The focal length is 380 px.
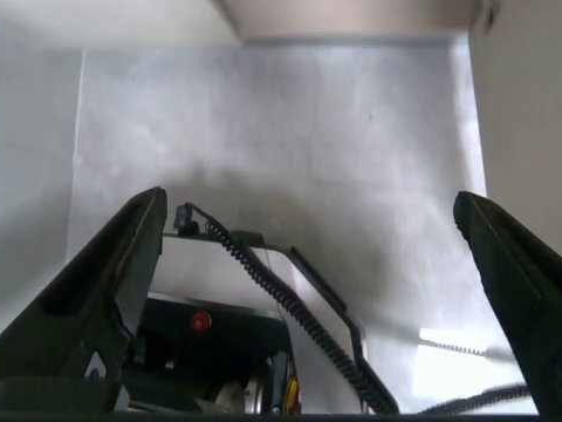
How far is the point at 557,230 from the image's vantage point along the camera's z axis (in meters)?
0.388

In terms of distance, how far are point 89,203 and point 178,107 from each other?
0.314m

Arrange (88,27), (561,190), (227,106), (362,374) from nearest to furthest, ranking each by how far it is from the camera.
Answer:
(561,190), (362,374), (88,27), (227,106)

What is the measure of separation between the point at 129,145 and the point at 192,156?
161 millimetres

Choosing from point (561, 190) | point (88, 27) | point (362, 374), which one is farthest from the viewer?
point (88, 27)

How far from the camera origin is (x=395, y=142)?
73.9 cm

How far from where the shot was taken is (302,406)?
1.754 feet

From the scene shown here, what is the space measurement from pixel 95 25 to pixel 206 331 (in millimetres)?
533

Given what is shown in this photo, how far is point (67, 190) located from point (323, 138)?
61.6 cm

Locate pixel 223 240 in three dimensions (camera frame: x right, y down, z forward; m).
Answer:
(-0.082, 0.042, 0.546)

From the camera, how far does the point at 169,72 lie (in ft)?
2.802

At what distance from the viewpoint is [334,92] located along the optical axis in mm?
769

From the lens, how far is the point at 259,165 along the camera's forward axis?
806mm

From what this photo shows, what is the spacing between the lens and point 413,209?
728 mm

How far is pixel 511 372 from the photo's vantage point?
688 millimetres

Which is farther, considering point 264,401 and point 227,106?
point 227,106

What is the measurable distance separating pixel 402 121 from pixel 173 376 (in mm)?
594

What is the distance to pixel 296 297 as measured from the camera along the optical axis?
526mm

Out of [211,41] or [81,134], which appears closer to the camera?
[211,41]

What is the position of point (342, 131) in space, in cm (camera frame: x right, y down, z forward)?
(12.2, -15.8, 76.5)

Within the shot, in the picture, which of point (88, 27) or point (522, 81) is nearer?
point (522, 81)

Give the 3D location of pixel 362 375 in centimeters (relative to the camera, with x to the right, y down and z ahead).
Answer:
(11.1, 22.4, 52.1)

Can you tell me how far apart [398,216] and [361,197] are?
0.261 ft
